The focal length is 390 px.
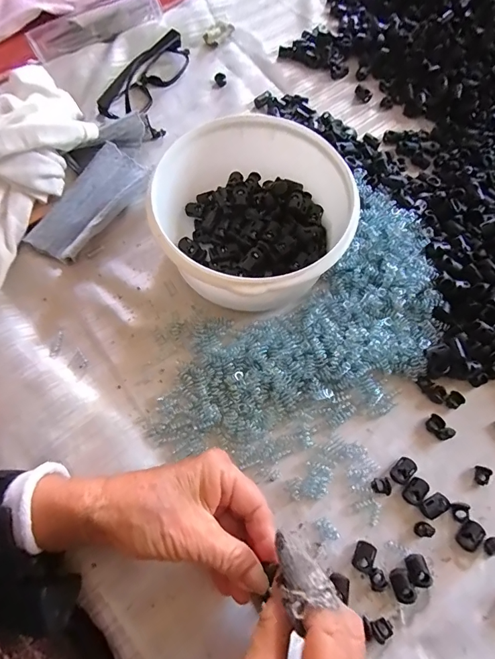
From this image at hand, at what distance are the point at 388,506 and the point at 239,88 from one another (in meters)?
0.446

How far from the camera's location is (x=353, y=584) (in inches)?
10.76

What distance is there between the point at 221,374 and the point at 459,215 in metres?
0.260

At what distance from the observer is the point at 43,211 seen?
361 millimetres

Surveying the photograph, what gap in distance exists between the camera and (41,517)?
22.6 centimetres

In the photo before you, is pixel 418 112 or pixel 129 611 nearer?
pixel 129 611

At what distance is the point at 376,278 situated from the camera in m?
0.333

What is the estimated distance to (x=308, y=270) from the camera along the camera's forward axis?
10.85 inches

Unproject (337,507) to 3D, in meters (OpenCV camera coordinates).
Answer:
(0.067, 0.135, 0.292)

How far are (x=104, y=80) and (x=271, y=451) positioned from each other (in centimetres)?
43.2

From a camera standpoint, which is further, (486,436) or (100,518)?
(486,436)

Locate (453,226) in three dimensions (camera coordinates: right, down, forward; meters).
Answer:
(0.187, -0.094, 0.352)

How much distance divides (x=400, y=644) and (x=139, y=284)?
0.334 meters

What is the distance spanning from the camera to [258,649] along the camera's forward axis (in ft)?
0.666

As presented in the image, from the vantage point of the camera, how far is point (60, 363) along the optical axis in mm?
323

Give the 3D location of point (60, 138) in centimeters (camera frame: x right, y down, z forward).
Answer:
(-16.3, -16.6, 33.8)

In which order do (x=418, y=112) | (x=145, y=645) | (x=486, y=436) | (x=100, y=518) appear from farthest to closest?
(x=418, y=112) → (x=486, y=436) → (x=145, y=645) → (x=100, y=518)

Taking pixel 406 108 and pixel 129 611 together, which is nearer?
pixel 129 611

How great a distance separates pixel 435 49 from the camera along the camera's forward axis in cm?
41.9

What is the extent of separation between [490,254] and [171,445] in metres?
0.310

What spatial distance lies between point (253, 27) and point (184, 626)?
0.606 m

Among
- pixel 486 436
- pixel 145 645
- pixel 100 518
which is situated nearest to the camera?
pixel 100 518

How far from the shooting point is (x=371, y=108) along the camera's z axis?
42.9 centimetres
